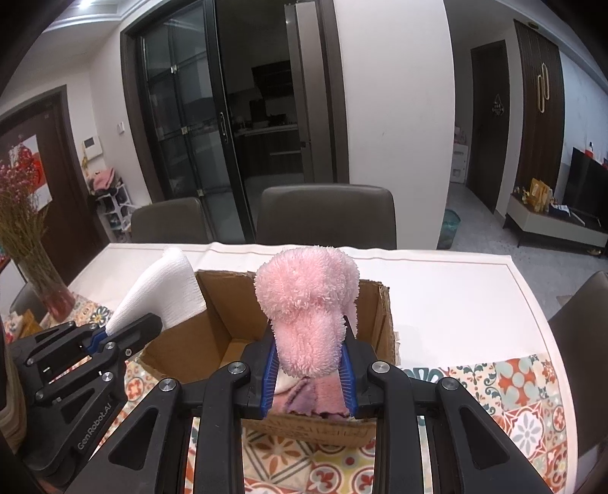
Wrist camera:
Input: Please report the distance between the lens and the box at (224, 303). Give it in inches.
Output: ~12.0 in.
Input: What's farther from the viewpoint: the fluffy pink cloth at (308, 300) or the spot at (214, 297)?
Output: The spot at (214, 297).
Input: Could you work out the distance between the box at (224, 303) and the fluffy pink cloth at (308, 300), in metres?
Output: ~0.247 m.
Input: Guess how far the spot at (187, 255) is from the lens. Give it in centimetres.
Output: ~59.6 cm.
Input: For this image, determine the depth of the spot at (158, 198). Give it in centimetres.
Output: ~161.7 cm.
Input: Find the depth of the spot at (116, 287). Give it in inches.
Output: ~20.2 in.
